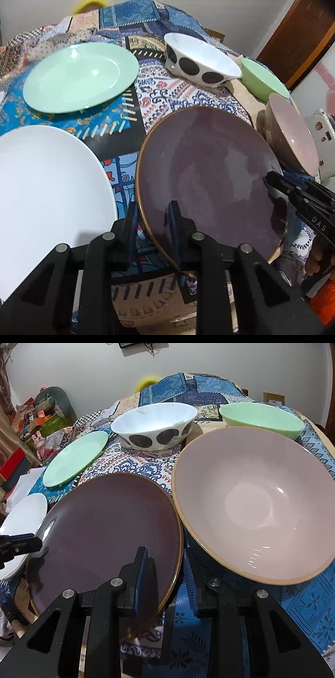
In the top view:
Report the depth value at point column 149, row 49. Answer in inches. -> 8.9 in
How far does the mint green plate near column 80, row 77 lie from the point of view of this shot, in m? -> 0.179 m
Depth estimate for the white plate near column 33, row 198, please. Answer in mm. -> 105 mm
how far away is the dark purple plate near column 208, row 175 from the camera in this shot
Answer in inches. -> 6.2 in
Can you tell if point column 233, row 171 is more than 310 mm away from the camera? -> No
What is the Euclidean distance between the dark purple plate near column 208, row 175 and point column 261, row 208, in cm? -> 8.0 cm
